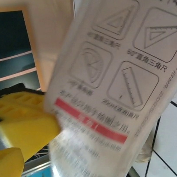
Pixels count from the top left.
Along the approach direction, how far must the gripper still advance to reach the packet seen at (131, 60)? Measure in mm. 28
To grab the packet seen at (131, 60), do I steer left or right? right
